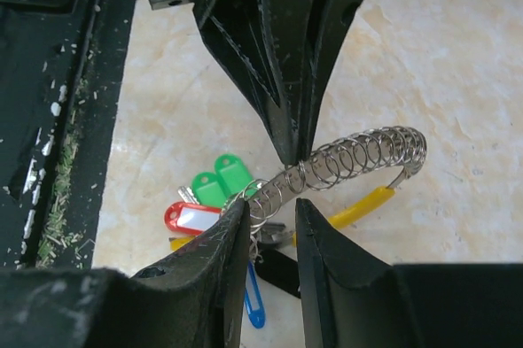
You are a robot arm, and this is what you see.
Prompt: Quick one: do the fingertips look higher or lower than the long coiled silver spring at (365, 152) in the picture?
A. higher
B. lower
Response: B.

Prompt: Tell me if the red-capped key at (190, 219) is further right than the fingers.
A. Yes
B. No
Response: B.

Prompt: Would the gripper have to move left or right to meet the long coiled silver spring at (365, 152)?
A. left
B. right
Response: B.

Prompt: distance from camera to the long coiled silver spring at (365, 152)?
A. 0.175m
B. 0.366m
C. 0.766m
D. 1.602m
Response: A.

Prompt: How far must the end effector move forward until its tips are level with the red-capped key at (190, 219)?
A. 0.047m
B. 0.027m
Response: A.

